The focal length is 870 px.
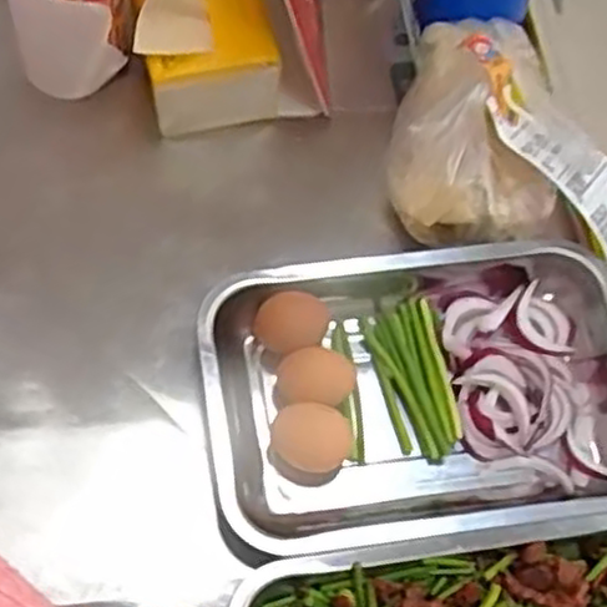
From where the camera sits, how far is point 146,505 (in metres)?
0.595

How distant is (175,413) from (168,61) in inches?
10.04

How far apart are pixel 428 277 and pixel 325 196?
11.5 centimetres

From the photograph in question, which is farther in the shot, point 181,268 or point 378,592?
point 181,268

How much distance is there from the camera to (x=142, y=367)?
62.3cm

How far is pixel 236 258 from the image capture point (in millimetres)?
671

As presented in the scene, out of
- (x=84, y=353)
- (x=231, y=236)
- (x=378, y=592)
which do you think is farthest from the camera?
(x=231, y=236)

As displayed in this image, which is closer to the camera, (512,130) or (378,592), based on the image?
(378,592)

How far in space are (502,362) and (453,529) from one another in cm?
13.3

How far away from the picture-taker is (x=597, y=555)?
0.585 metres

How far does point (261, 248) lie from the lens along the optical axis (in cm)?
67.8

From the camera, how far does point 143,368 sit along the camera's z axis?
2.042ft

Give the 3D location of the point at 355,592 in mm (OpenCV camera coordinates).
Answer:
(34, 186, 546)

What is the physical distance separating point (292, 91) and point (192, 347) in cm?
22.4

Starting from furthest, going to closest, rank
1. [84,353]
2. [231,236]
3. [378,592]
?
[231,236], [84,353], [378,592]

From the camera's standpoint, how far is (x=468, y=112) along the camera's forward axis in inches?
26.48

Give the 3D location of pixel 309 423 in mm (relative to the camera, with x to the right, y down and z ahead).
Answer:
(4, 81, 581)

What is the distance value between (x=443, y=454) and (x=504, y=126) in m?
0.245

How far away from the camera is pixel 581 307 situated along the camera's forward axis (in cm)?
67.7

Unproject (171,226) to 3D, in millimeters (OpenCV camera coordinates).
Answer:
(-102, -58, 679)

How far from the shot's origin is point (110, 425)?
0.605m

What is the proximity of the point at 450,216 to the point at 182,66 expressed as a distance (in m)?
0.223
